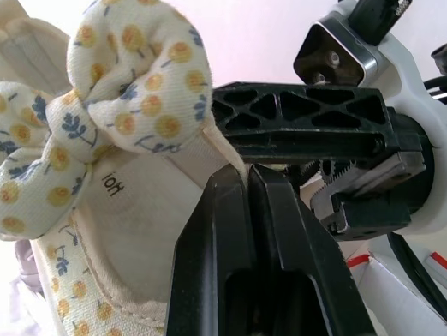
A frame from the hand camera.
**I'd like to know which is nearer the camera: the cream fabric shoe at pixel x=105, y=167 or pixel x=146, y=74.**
pixel x=146, y=74

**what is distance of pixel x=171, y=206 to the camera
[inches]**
~4.6 inches

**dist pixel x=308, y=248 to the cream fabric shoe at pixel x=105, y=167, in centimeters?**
~5.8 centimeters

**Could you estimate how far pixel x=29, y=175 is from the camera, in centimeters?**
~7.4 centimeters

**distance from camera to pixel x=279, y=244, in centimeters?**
~6.3 centimeters

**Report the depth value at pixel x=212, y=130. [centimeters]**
~8.6 centimeters

